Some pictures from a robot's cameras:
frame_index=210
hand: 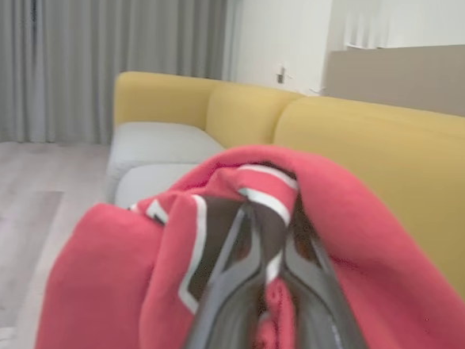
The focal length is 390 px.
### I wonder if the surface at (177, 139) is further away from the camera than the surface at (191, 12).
No.

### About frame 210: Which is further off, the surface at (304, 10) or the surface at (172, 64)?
The surface at (172, 64).

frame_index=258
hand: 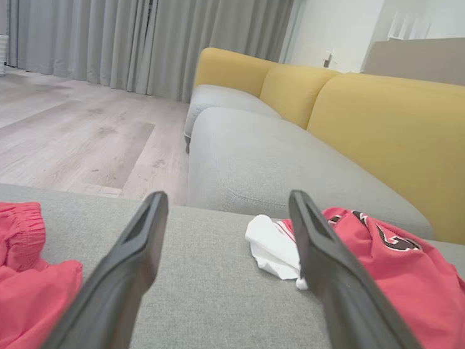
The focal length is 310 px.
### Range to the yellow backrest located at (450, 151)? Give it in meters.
0.8 m.

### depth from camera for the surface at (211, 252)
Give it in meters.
0.3 m.

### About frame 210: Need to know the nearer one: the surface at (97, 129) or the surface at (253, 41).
The surface at (253, 41).

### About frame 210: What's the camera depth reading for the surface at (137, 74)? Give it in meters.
2.7 m.

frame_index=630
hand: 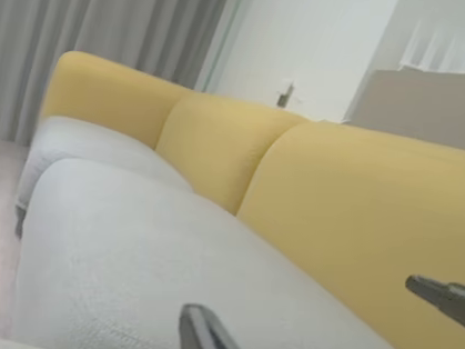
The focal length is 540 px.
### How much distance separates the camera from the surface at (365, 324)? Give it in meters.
1.0 m.

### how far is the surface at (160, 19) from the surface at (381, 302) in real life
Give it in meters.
2.9 m.

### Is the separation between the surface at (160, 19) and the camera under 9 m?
Yes.

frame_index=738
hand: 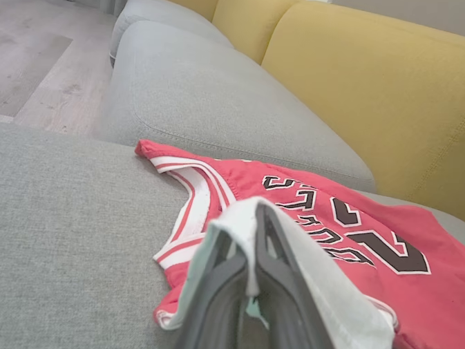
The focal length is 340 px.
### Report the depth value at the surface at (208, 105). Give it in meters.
0.7 m.

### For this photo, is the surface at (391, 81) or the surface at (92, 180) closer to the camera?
The surface at (92, 180).

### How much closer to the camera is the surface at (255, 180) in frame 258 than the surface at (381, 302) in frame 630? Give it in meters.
0.4 m.

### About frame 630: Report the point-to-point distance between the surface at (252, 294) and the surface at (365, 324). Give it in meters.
0.3 m.

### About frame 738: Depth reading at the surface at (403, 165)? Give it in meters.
0.7 m.

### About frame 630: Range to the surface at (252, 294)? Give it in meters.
0.8 m.

